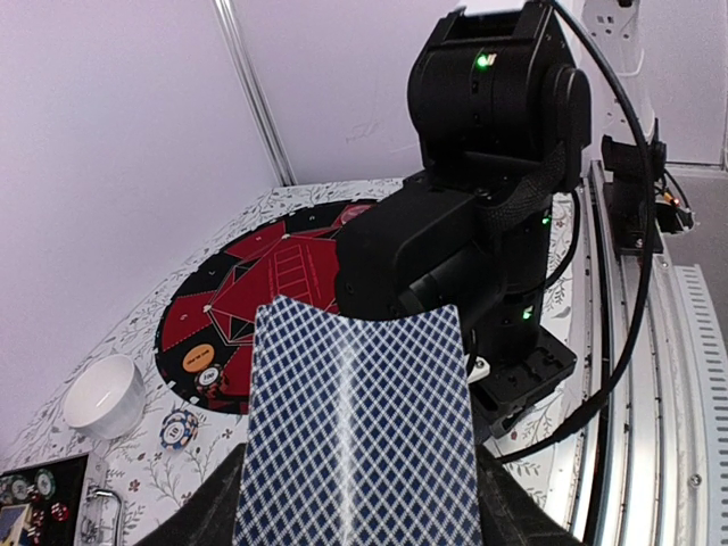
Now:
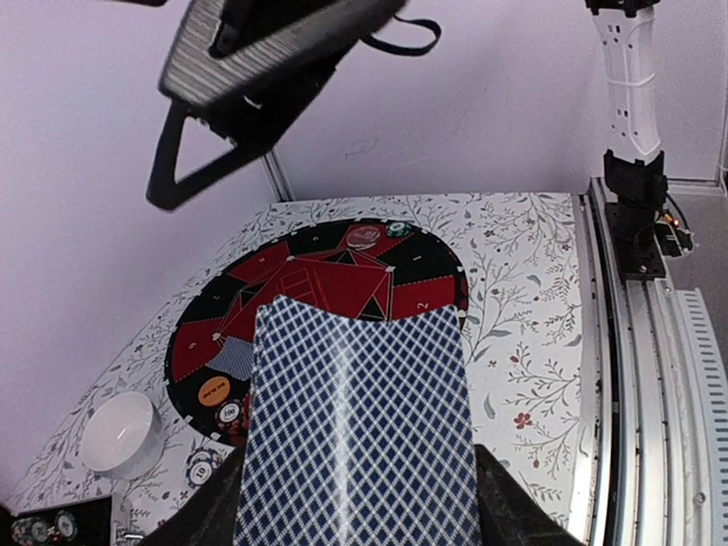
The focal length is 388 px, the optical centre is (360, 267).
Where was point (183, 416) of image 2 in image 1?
[167, 382]
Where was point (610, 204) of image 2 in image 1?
[608, 184]
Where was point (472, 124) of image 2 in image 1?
hidden
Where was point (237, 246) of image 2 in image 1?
[236, 227]
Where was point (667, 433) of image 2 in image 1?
[660, 411]
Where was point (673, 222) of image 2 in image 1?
[674, 201]
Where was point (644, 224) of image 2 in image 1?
[641, 200]
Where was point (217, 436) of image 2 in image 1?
[196, 400]
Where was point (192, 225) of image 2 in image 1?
[193, 205]
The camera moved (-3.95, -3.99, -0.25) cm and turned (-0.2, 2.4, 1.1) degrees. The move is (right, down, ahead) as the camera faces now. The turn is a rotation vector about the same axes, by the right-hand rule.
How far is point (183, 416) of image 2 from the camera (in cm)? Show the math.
Match in image 1: (167, 382)
Lens distortion: too large to triangulate
Estimated depth: about 44.5 cm
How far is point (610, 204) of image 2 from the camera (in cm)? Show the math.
Match in image 1: (608, 184)
Lens distortion: too large to triangulate
Estimated depth: about 56.3 cm
